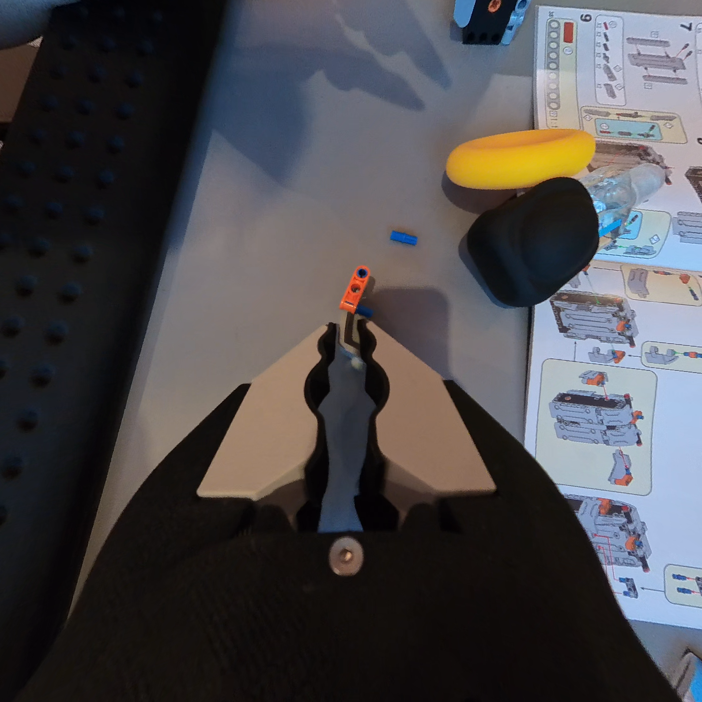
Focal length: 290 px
The booklet at (607, 380) sits 15.9 cm from the camera.
The range from the camera to the orange connector at (355, 290) is 14.2 cm.
The front-to-back separation from the black studded mat at (76, 227) back to point (542, 11) is 4.1 cm.
Looking through the camera, the loose blue pin at (403, 238) is about 17.2 cm away.
The distance between the lens and the counter at (285, 189) is 18.4 cm.
The Euclidean distance from the loose blue pin at (403, 238) to the black studded mat at (76, 227) measures 17.9 cm.
The image puts point (615, 146) at a depth of 17.6 cm.
Point (283, 26) has a depth from the camera of 20.1 cm.
